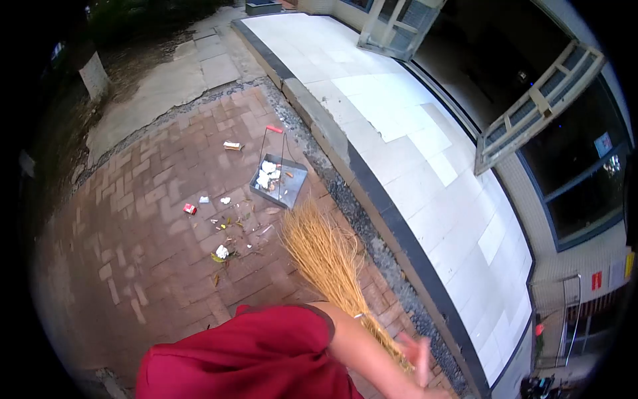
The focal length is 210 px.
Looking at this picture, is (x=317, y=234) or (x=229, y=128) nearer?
(x=317, y=234)

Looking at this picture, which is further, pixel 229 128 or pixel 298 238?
pixel 229 128

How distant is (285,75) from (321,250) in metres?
1.686

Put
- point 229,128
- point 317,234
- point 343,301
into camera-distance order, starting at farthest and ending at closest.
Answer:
point 229,128
point 317,234
point 343,301

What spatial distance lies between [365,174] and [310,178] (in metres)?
0.391

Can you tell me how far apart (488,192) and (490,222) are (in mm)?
375

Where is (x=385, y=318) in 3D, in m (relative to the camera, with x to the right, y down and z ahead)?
(0.387, 0.816, 1.192)

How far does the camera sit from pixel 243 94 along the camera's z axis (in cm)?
164.4

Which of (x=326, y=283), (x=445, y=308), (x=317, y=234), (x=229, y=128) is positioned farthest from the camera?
(x=229, y=128)

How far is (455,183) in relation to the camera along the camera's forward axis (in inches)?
64.71

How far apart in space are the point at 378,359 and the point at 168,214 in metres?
1.497

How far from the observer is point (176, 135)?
1.303 m

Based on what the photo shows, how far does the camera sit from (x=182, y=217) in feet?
3.671

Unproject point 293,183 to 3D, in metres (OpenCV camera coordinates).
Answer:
(-0.250, -0.110, 1.410)

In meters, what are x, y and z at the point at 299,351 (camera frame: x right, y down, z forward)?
(-0.031, 0.161, 0.171)

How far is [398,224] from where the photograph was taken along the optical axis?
4.364 feet

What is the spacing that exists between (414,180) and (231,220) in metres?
1.376

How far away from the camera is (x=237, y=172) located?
1344 mm

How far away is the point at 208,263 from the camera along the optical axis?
1.070 m

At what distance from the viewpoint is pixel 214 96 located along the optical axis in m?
1.587

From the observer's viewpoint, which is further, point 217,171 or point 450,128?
point 450,128

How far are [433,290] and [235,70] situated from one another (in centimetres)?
277.8

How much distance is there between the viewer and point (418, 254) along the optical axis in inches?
50.30
